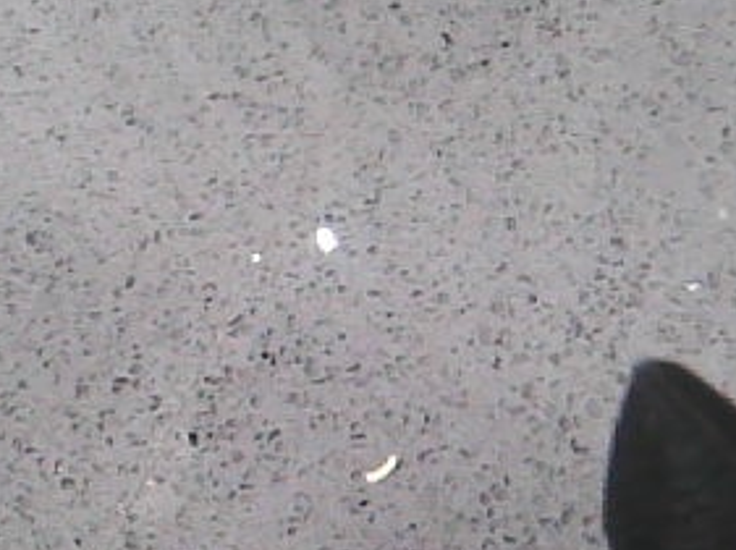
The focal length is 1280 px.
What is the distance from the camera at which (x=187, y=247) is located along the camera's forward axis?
308mm

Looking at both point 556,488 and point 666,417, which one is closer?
point 666,417

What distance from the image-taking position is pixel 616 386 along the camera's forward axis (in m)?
0.282

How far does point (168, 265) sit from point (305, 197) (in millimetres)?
36

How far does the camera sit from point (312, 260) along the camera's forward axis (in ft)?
0.991

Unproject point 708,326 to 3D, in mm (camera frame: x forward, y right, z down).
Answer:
(285, 73, 10)

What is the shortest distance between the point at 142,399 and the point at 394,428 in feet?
0.188

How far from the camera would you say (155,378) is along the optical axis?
0.967 feet

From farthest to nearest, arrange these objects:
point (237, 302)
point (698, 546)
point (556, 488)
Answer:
1. point (237, 302)
2. point (556, 488)
3. point (698, 546)

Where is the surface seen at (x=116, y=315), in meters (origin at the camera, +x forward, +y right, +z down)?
(0.302, -0.059, 0.010)

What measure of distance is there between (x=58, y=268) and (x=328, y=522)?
0.091 metres

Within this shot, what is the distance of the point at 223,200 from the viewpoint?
12.26 inches

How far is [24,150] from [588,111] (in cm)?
14.2

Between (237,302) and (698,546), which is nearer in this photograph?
(698,546)

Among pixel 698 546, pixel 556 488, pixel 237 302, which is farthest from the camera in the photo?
pixel 237 302

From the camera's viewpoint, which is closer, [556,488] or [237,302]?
[556,488]

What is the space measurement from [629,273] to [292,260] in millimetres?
77

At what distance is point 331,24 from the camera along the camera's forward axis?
329 millimetres

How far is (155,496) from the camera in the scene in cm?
28.4

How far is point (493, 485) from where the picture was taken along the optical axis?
0.277 m

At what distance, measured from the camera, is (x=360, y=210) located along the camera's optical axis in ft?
1.004

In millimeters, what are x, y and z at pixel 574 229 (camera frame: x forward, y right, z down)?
(298, 47, -11)
